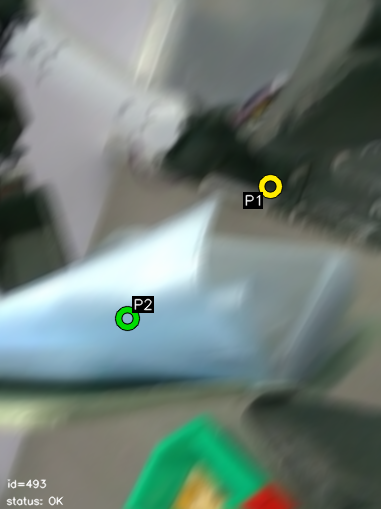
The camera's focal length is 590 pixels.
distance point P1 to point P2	613 mm.
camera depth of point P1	725 mm.
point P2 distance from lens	129 mm.
